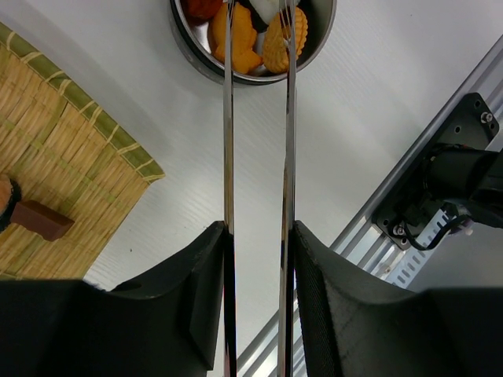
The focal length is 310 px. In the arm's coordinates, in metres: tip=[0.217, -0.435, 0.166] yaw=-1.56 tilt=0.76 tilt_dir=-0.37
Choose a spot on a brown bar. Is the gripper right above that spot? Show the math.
Brown bar: at (32, 215)
Spot straight below the gripper: (207, 183)
Gap right in the image ≈ -0.131 m
Gap up in the image ≈ -0.011 m
Image right, in the arm's axes = (cos(yaw), sin(yaw)) = (cos(-1.56), sin(-1.56)) = (0.011, -1.000)
Image up, in the arm's axes = (-sin(yaw), cos(yaw)) = (1.000, 0.011)
Move = gap right × image right + gap up × image up = -0.131 × (0.011, -1.000) + (-0.011) × (1.000, 0.011) = (-0.012, 0.131) m
Target = tip + move = (0.217, -0.435) + (-0.012, 0.131) = (0.205, -0.304) m
Length of the move = √((-0.012)² + 0.131²) = 0.132 m
Lined up (within 0.02 m)? 0.132 ≥ 0.02, so no
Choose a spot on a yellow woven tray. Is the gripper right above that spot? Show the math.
Yellow woven tray: at (72, 160)
Spot straight below the gripper: (207, 183)
Gap right in the image ≈ -0.106 m
Gap up in the image ≈ 0.027 m
Image right, in the arm's axes = (cos(yaw), sin(yaw)) = (cos(-1.56), sin(-1.56)) = (0.011, -1.000)
Image up, in the arm's axes = (-sin(yaw), cos(yaw)) = (1.000, 0.011)
Move = gap right × image right + gap up × image up = -0.106 × (0.011, -1.000) + 0.027 × (1.000, 0.011) = (0.026, 0.106) m
Target = tip + move = (0.217, -0.435) + (0.026, 0.106) = (0.243, -0.329) m
Length of the move = √(0.026² + 0.106²) = 0.109 m
Lined up (within 0.02 m)? 0.109 ≥ 0.02, so no
